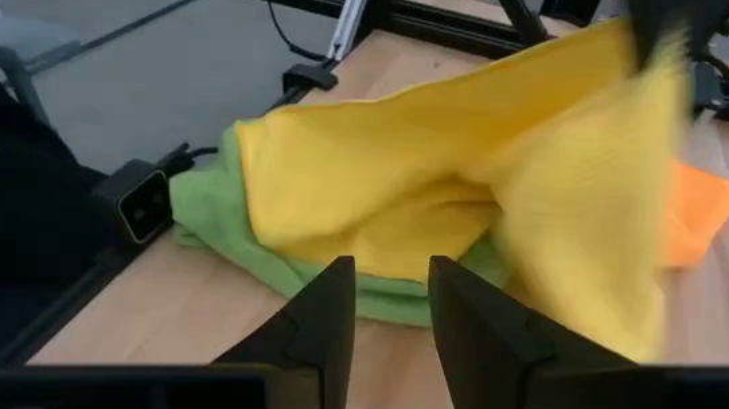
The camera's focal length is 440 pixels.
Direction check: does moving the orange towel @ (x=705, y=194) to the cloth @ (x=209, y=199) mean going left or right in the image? left
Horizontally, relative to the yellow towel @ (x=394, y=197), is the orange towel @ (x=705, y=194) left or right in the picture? right
